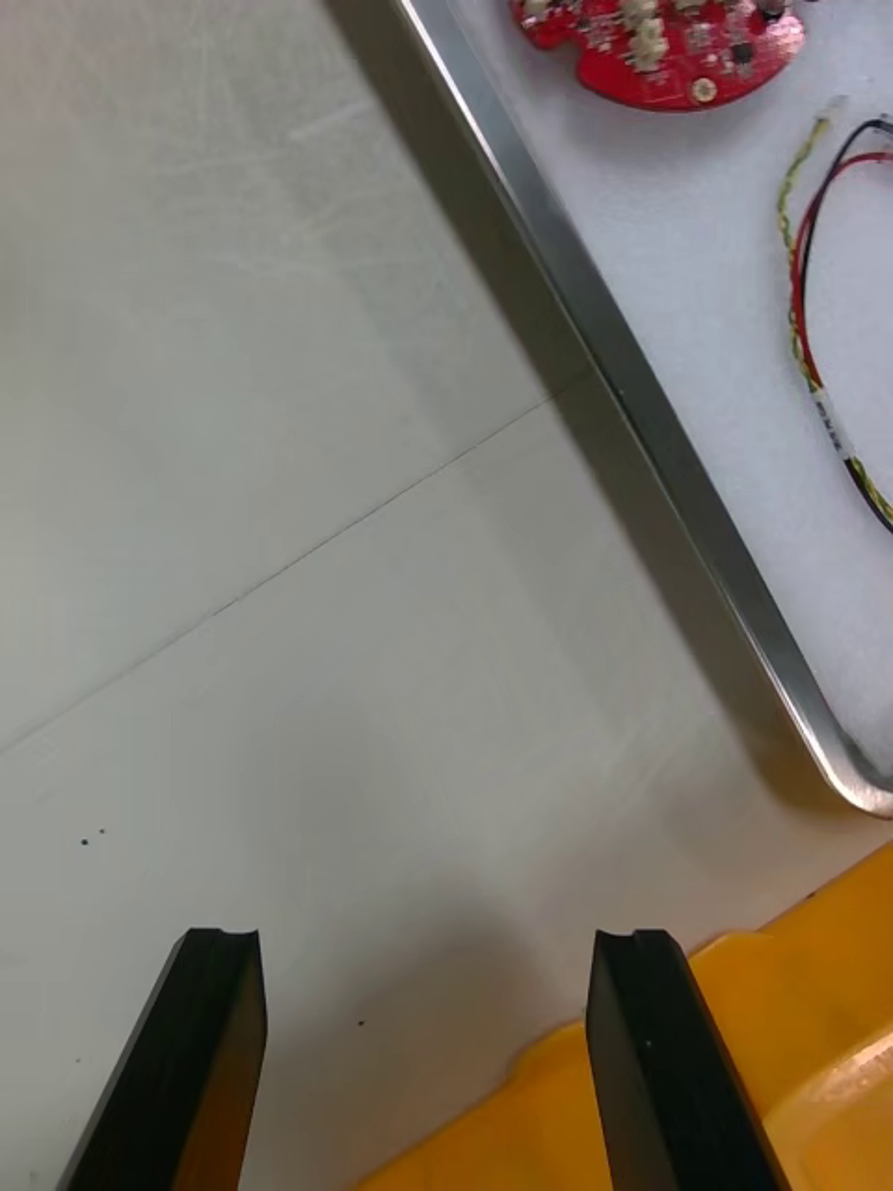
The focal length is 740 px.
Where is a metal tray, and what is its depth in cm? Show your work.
Position in the image: (575, 280)
Edge pixels: (626, 419), (666, 396)
Size in the image = √((666 − 626)² + (419 − 396)²) = 46 px
Actual size ≈ 1.2 cm
Depth = focal length × actual size ÷ size in the image = 740 × 1.2 ÷ 46 = 19.3 cm
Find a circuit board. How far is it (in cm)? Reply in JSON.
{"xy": [661, 56], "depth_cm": 19.9}
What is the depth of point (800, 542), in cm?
24.0
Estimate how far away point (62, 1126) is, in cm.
23.0
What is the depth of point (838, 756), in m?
0.22
